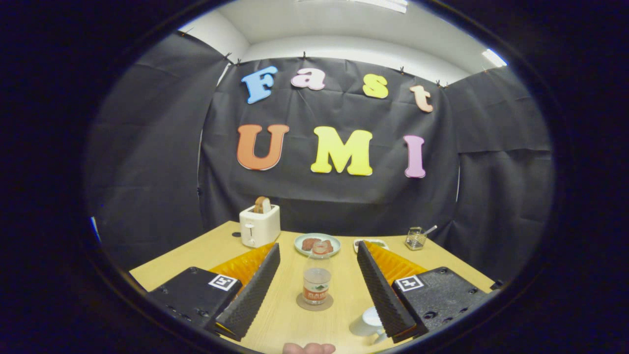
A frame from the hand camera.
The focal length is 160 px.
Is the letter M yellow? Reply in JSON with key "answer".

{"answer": "yes"}

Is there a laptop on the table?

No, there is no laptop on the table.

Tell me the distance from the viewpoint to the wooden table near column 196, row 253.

42.5 centimeters or so.

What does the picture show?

A fisheye view past two gripper fingers shows a table with a toaster, a plate of food and a jar, in front of black curtains with colorful letters.

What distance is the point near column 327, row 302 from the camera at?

I'd say 30.5 centimeters.

